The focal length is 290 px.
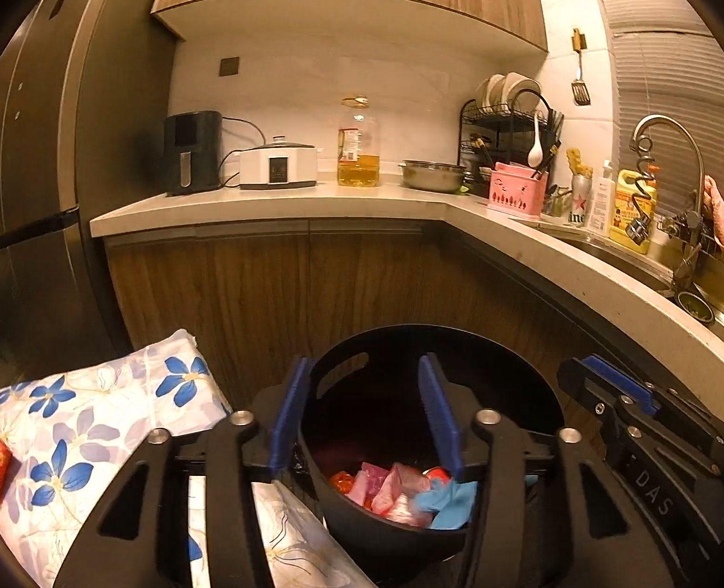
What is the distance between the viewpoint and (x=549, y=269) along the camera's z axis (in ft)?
1.171

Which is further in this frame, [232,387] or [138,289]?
[232,387]

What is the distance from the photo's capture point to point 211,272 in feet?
2.197

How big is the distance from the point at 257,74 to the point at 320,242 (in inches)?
34.05

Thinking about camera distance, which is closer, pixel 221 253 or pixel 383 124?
pixel 221 253

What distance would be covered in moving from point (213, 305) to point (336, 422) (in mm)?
567

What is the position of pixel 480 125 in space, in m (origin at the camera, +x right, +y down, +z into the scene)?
(0.553, -0.784, 1.100)

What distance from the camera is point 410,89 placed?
102.8 centimetres

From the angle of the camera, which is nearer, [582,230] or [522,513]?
[522,513]

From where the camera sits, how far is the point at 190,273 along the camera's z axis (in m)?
0.658

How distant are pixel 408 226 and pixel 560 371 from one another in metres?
0.636

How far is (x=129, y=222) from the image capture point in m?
0.544

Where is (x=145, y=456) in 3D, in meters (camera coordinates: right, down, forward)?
(-0.061, 0.046, 0.054)

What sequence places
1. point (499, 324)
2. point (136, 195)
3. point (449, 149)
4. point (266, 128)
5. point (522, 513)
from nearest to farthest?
point (522, 513) → point (499, 324) → point (136, 195) → point (266, 128) → point (449, 149)

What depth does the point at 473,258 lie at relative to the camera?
622 millimetres

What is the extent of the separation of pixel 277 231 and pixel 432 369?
2.060 ft

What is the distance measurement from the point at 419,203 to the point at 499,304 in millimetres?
314

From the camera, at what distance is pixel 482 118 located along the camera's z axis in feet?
3.236

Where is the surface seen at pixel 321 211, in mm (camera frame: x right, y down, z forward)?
(-95, -192, 650)

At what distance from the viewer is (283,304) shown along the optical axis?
29.43 inches

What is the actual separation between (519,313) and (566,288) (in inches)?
6.02

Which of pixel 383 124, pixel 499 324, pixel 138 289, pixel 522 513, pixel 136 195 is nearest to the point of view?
pixel 522 513

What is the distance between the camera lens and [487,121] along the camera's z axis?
39.42 inches
